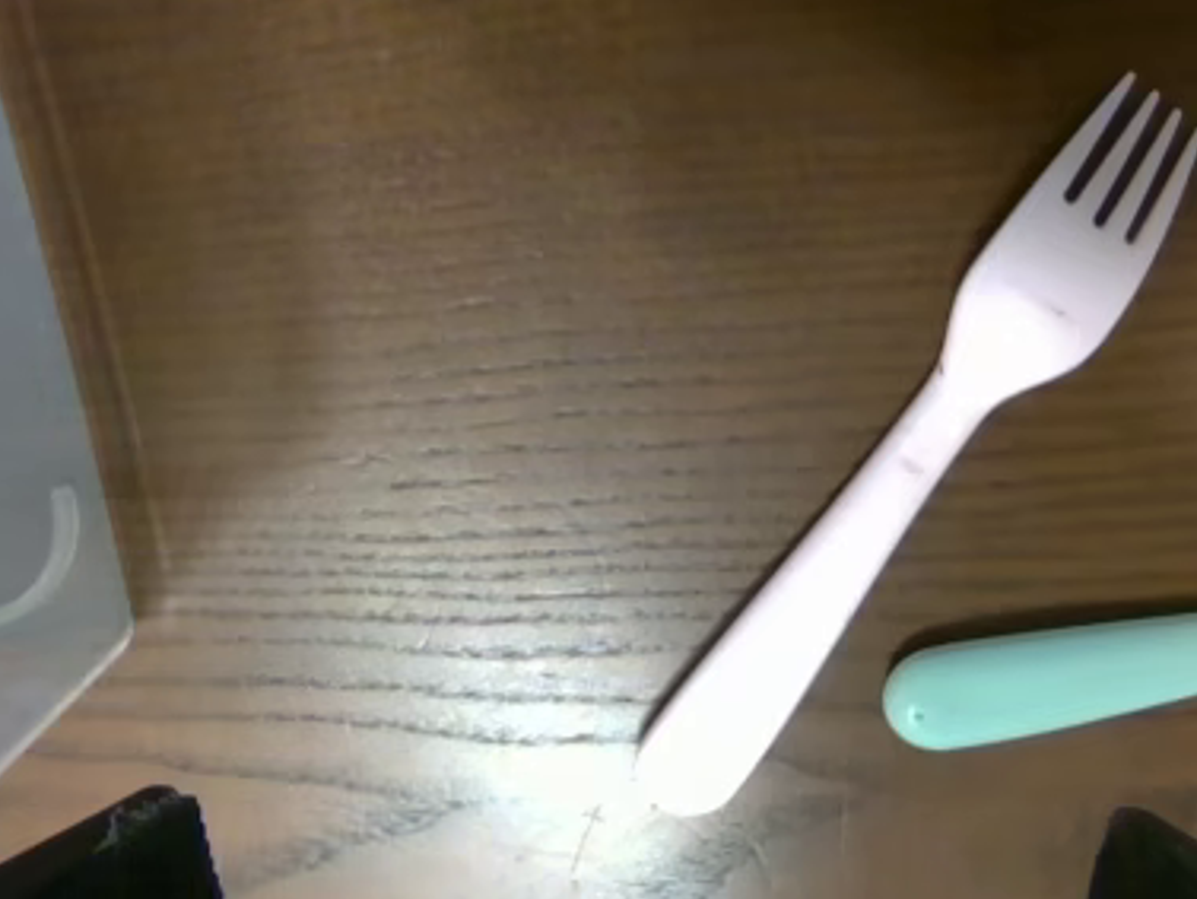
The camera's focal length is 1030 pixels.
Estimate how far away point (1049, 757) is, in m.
0.210
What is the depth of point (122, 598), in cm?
21.4
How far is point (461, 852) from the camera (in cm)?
22.6
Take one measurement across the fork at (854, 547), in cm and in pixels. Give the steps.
Real size ≈ 16.0 cm
Opposite edges: (661, 805), (1179, 114)
Apparent size = √((1179 − 661)² + (805 − 114)²) = 864 px
